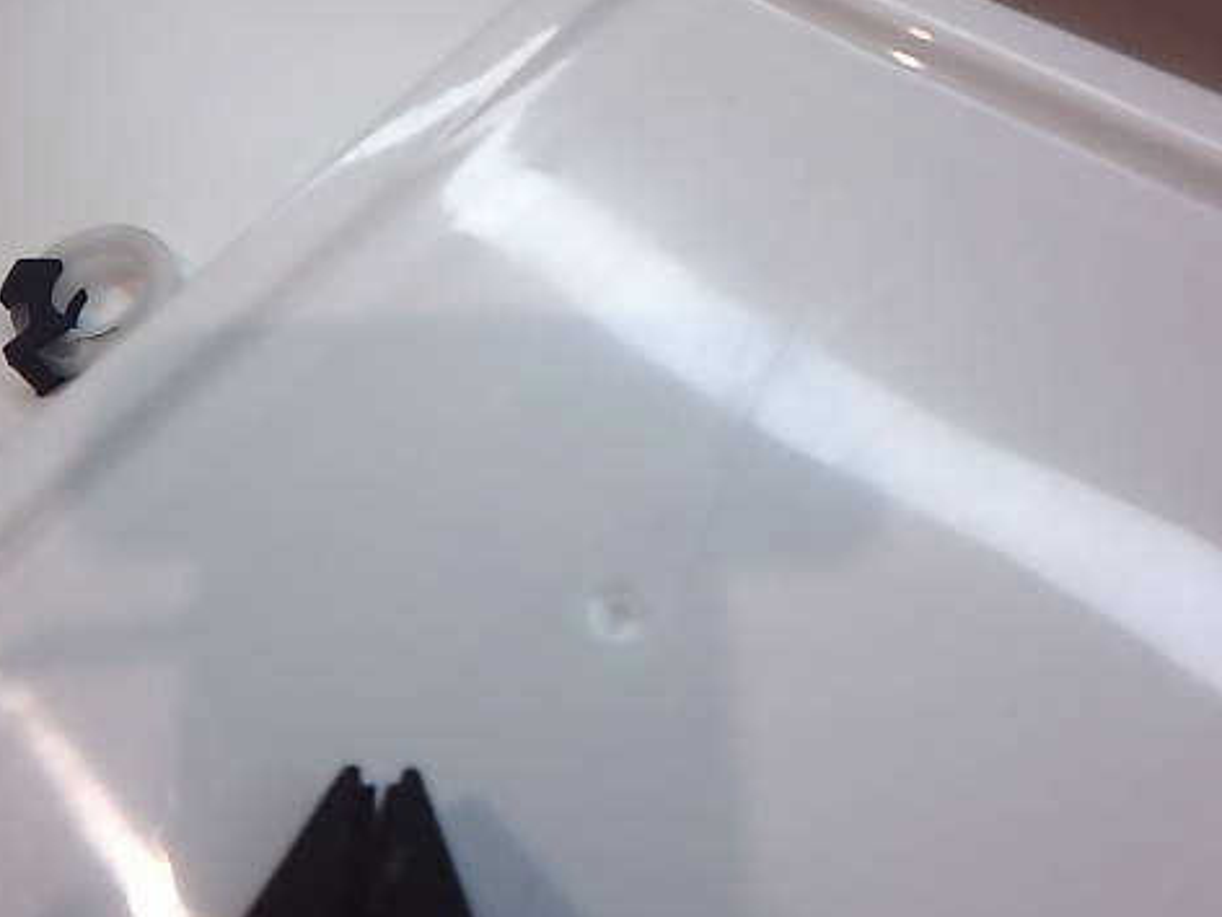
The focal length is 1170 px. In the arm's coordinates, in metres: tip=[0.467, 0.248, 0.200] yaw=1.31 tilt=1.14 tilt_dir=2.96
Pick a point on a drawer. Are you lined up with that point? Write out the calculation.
Drawer: pixel (739, 524)
Going straight down, the gripper lands: below the picture
Error right in the picture ≈ 0.038 m
Error up in the picture ≈ 0.098 m
Picture right, in the arm's axes = (cos(yaw), sin(yaw)) = (cos(1.31), sin(1.31)) = (0.258, 0.966)
Picture up, in the arm's axes = (-sin(yaw), cos(yaw)) = (-0.966, 0.258)
Move = error right × picture right + error up × picture up = 0.038 × (0.258, 0.966) + 0.098 × (-0.966, 0.258) = (-0.085, 0.062) m
New position = tip + move = (0.467, 0.248) + (-0.085, 0.062) = (0.382, 0.310) m
Distance to move = √((-0.085)² + 0.062²) = 0.105 m
Lined up (within 0.02 m)? 0.105 ≥ 0.02, so no
